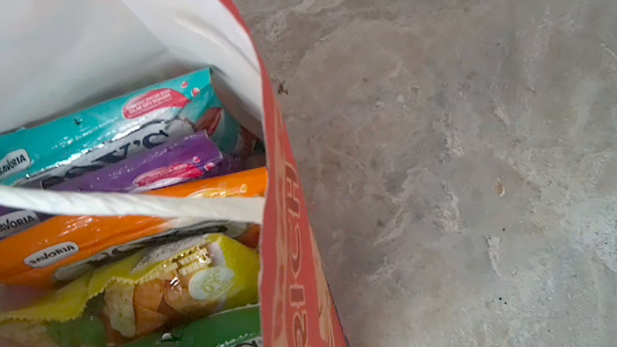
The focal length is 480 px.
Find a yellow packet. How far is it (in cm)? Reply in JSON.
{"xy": [191, 278], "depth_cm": 22.2}
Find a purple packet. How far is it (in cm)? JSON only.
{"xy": [186, 159], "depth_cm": 23.3}
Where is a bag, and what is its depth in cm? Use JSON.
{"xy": [43, 6], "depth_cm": 17.9}
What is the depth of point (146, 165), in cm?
23.3
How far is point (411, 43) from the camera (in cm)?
37.3
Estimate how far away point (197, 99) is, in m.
0.239
